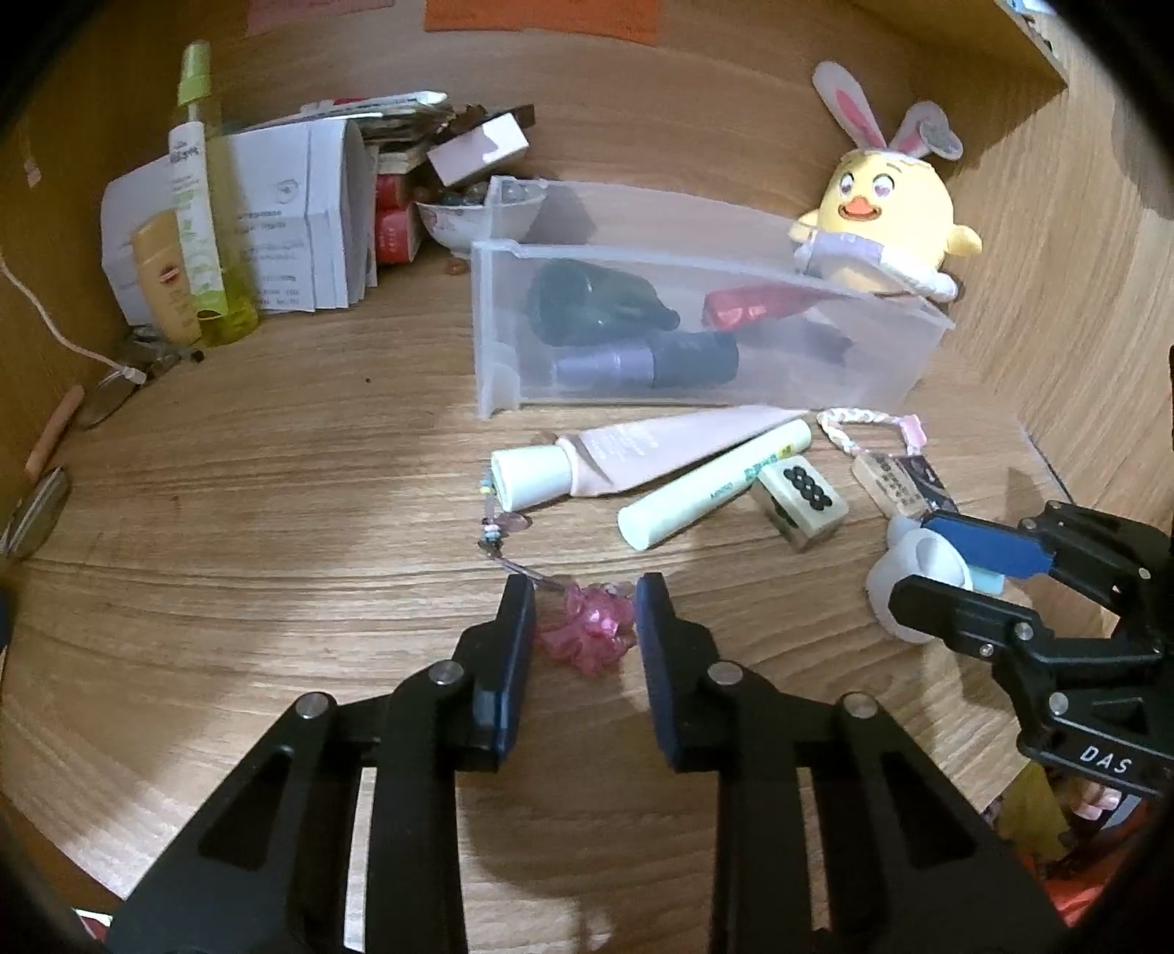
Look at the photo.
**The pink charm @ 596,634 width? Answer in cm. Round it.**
Somewhere near 2 centimetres.

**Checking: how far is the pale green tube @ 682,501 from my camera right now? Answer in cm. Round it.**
15 centimetres from the camera.

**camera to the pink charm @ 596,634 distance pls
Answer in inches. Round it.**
Approximately 5 inches.

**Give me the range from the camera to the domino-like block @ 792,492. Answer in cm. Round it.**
16 centimetres.

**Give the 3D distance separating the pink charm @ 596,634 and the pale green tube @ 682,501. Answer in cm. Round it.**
approx 6 centimetres

